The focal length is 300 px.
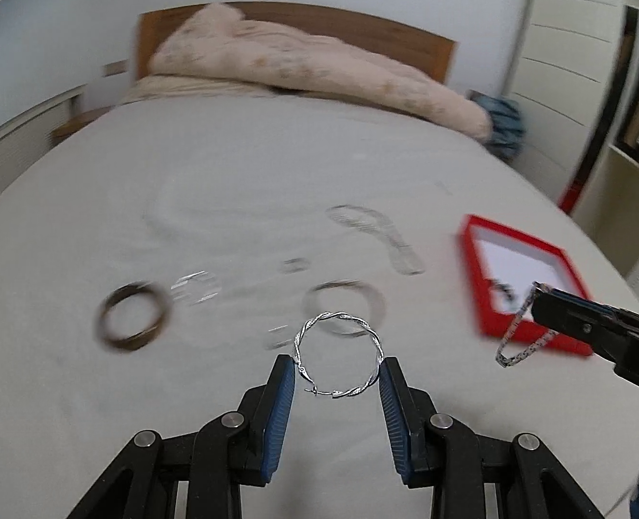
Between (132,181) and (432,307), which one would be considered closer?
(432,307)

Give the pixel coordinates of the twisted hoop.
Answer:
[338, 356]

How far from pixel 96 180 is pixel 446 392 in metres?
0.620

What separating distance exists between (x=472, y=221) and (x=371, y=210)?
6.01 inches

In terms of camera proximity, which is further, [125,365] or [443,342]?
[443,342]

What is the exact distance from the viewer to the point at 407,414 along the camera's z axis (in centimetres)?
7.2

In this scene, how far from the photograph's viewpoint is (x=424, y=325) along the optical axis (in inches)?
10.78

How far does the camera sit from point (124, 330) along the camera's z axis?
0.217 meters

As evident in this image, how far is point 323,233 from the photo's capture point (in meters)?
0.364

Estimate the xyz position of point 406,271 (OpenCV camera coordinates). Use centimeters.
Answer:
(10.1, 1.3, 33.3)

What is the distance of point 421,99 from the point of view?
107.1 centimetres

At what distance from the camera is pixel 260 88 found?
1062 mm

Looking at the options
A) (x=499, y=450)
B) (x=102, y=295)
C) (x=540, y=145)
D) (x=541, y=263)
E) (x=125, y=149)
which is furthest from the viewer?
(x=540, y=145)

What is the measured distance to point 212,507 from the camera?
4.3 cm

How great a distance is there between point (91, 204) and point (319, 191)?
37.1 cm

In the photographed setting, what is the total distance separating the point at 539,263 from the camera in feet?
1.286

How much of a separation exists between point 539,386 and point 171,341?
1.182 ft

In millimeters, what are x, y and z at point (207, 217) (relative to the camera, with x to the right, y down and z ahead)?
(-144, -56, 360)
